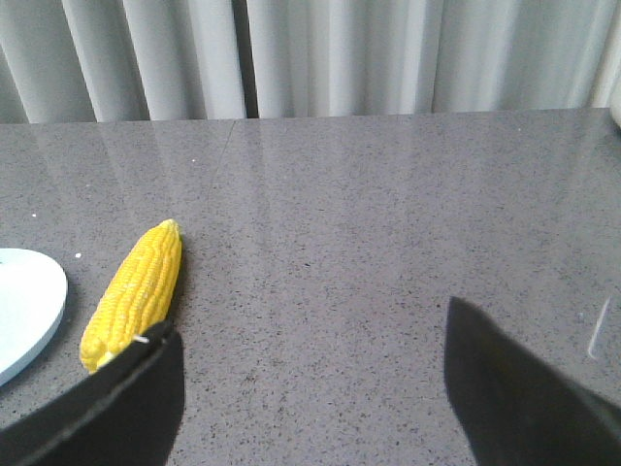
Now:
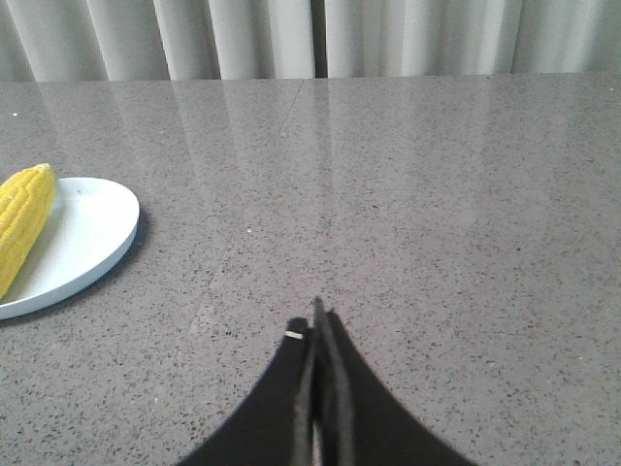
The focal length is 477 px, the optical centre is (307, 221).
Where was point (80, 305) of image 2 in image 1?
[7, 398]
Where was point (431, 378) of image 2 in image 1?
[361, 452]
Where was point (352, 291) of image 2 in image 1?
[286, 362]
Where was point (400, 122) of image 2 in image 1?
[329, 168]
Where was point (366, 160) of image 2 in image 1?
[297, 212]
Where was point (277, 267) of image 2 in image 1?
[213, 339]
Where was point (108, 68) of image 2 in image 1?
[27, 108]
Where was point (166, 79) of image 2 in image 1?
[91, 120]
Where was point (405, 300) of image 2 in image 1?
[336, 368]
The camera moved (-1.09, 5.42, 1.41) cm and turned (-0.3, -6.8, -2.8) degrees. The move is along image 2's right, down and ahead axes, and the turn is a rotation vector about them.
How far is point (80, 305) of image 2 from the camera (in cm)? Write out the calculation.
Same point in image 1: (7, 398)
Lens distortion: small
Corrected for the turn = (7, 398) rotated by (0.3, 6.8, 2.8) degrees = (74, 371)
Shift in y = 371 - 305 = 66 px
Pixels from centre = 371 - 221 = 150 px
Depth = (focal length * move down - pixels from centre * move ahead) / shift = (477 * 5.42 - 150 * 1.41) / 66 = (2585.34 - 211.5) / 66 = 2373.84 / 66 = 36.0 cm
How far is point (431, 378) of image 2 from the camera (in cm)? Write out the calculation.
Same point in image 1: (361, 452)
Lens distortion: small
Corrected for the turn = (361, 452) rotated by (0.3, 6.8, 2.8) degrees = (408, 457)
Shift in y = 457 - 378 = 79 px
Pixels from centre = 457 - 221 = 236 px
Depth = (focal length * move down - pixels from centre * move ahead) / shift = (477 * 5.42 - 236 * 1.41) / 79 = (2585.34 - 332.76) / 79 = 2252.58 / 79 = 28.5 cm
